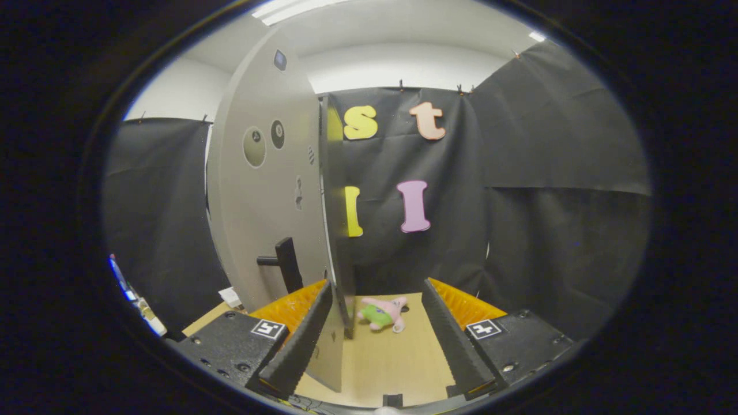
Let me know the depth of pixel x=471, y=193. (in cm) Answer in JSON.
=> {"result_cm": 92}
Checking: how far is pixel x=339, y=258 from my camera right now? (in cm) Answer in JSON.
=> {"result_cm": 53}
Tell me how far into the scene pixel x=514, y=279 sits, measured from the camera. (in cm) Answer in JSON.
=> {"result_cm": 65}
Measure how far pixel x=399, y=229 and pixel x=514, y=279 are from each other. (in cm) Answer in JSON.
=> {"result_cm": 71}
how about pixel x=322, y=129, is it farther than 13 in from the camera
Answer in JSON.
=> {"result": true}
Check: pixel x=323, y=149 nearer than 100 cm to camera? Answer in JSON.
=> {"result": true}
